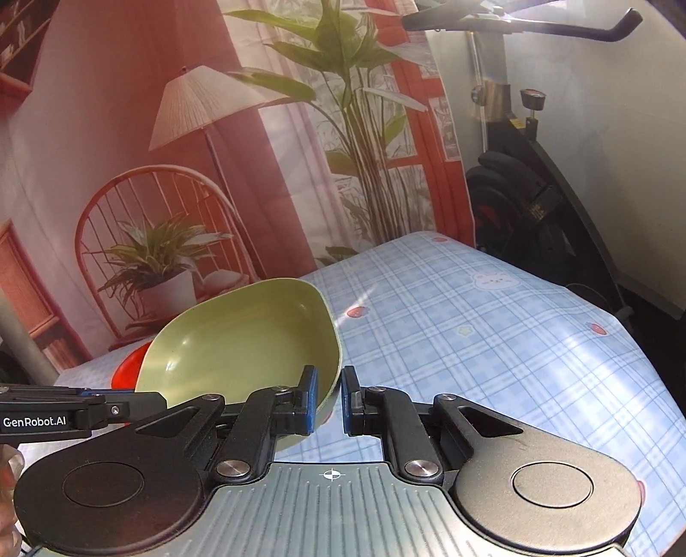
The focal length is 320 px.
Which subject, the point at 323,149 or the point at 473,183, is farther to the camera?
the point at 473,183

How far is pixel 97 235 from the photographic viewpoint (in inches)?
21.91

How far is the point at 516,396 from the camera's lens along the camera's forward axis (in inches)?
9.26

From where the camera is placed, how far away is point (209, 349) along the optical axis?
214 mm

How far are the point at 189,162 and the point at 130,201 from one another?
15.0 centimetres

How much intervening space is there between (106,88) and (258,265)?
0.527 m

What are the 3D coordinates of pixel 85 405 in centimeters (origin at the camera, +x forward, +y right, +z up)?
(12.0, -12.3, -5.3)

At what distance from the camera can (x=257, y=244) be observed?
2.162 feet

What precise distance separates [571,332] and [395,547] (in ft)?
1.094

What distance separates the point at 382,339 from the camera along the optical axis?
36.2 centimetres

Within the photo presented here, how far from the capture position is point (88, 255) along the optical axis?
57.1 centimetres

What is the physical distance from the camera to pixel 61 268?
0.567 metres

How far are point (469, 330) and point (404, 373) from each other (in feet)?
0.285

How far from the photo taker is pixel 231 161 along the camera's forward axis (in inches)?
21.99

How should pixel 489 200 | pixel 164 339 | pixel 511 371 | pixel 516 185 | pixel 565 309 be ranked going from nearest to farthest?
pixel 164 339, pixel 511 371, pixel 565 309, pixel 516 185, pixel 489 200

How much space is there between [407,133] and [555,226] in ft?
1.219

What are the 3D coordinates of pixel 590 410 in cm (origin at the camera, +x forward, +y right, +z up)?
(18.8, 21.7, -9.3)

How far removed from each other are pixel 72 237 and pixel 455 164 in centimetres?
88.0

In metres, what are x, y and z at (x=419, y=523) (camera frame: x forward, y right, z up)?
(0.042, 0.015, -0.037)

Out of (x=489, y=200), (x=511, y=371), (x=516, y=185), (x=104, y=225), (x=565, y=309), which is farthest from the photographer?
(x=489, y=200)

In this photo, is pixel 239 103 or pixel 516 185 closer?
pixel 239 103

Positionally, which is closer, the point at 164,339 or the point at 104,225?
the point at 164,339

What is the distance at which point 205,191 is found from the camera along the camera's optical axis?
575 mm
